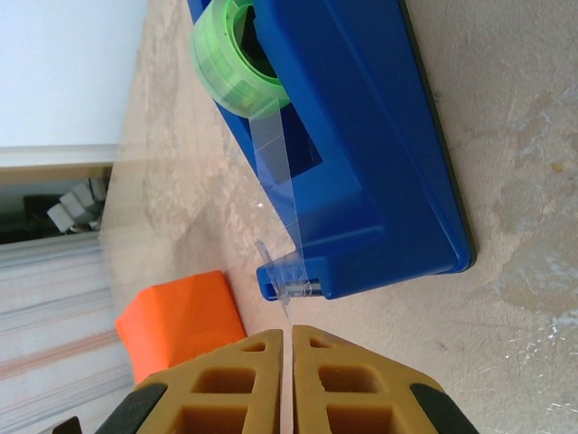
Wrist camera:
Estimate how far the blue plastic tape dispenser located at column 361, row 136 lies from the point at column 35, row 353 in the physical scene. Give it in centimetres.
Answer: ~91.4 cm
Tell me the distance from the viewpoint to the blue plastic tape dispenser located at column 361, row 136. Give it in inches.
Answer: Roughly 4.5 in from the viewpoint.
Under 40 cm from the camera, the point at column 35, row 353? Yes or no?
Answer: no
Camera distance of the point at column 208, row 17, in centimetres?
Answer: I'd estimate 11.4 cm.
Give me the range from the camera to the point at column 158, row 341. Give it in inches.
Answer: I'd estimate 10.5 in.
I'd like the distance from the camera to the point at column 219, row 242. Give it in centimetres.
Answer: Looks like 31.8 cm.
